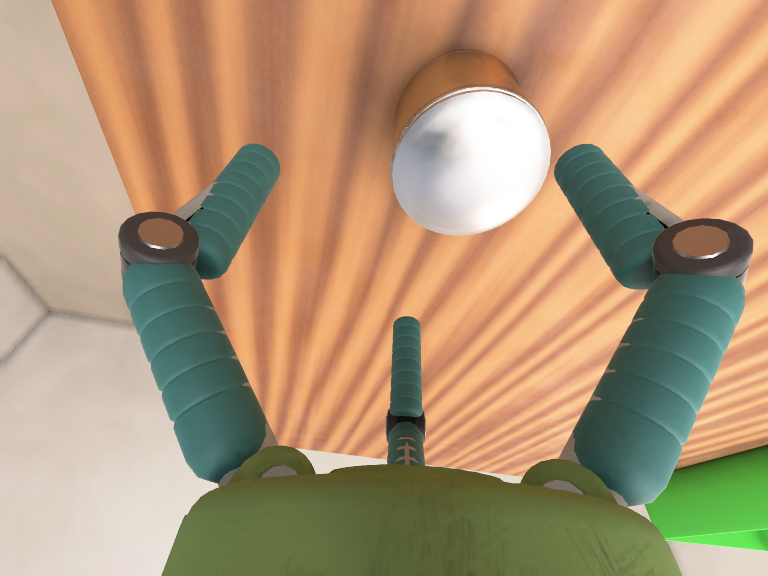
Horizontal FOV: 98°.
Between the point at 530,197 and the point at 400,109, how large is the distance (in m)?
0.075

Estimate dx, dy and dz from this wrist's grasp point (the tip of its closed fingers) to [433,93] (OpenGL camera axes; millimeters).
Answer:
(9, 56, -4)

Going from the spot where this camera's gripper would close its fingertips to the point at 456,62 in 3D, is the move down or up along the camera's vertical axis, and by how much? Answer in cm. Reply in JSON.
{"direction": "up", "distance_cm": 7.8}

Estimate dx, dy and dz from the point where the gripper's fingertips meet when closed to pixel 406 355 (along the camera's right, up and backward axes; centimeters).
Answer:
(0.0, -5.2, -2.3)

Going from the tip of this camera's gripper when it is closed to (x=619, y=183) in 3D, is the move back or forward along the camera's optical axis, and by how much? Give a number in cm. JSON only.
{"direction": "back", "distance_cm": 4.5}

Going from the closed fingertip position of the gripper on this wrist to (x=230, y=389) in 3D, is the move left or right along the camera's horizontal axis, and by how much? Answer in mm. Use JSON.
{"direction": "left", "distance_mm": 38}

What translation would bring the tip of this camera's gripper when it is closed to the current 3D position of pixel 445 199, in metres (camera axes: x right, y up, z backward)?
(0.017, 0.019, -0.022)

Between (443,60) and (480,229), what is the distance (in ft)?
0.260

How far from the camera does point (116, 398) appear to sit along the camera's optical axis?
1.513 metres

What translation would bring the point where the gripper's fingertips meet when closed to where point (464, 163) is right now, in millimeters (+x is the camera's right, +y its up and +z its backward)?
(23, 30, -8)

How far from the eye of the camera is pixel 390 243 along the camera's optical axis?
246 millimetres

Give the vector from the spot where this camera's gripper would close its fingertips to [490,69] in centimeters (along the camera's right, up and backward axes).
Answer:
(3.4, 7.0, -1.0)

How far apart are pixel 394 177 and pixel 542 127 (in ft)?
0.198

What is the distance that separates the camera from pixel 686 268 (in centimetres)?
6.1

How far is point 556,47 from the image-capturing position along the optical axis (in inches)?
6.02

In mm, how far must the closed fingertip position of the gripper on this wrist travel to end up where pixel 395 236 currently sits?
114

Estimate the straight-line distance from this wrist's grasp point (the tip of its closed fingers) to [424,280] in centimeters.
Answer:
14.9

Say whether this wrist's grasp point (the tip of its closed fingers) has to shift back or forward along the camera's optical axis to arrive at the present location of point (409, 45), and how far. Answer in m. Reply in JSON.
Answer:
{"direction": "forward", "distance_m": 0.027}

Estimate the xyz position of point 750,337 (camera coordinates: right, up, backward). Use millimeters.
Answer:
(341, -46, -308)

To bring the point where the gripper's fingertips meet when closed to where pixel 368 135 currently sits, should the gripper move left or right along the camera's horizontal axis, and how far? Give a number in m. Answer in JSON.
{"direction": "left", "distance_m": 0.019}
